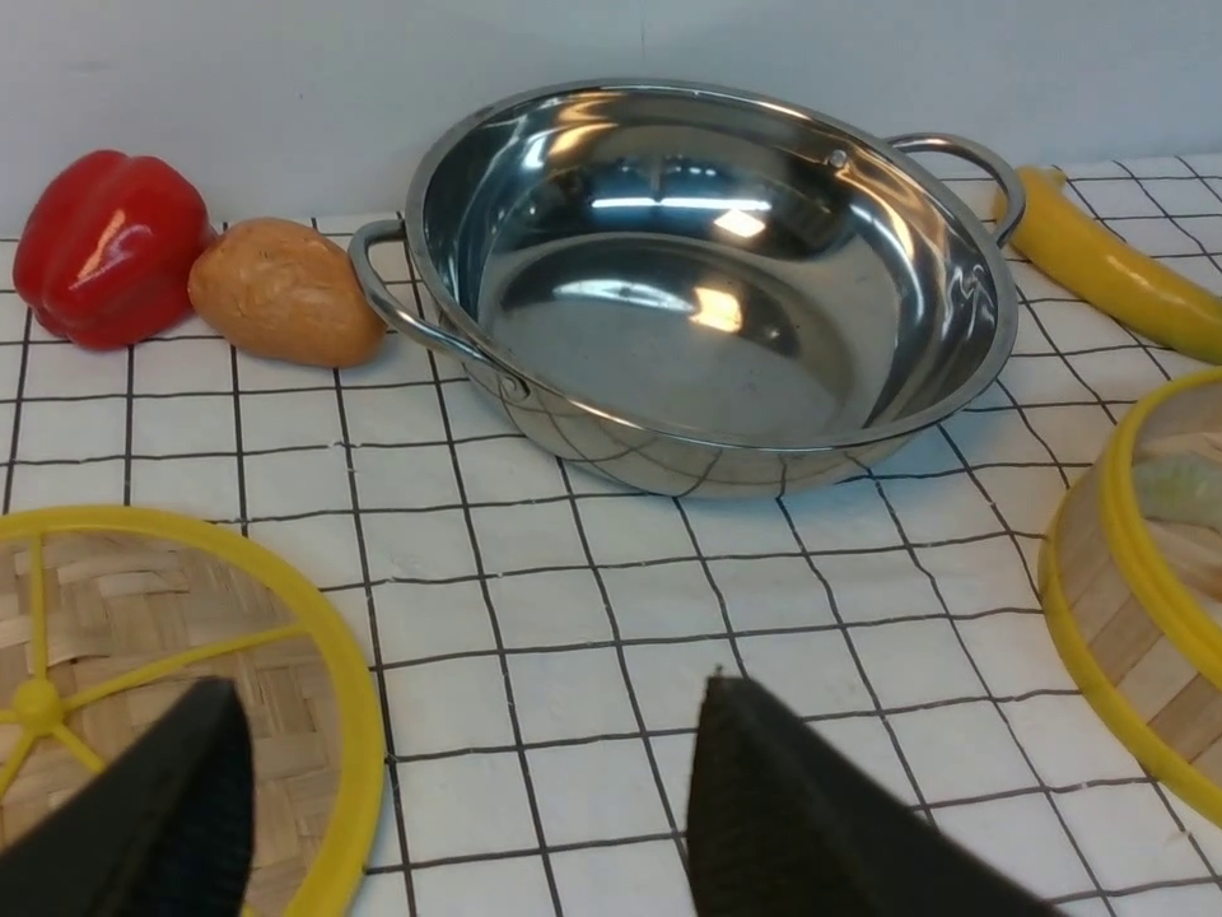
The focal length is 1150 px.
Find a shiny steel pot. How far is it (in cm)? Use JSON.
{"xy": [719, 288], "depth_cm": 60.5}
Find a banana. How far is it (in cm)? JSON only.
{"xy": [1115, 278], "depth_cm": 62.4}
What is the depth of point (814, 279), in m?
0.598
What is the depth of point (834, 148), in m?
0.594
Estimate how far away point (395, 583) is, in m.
0.459
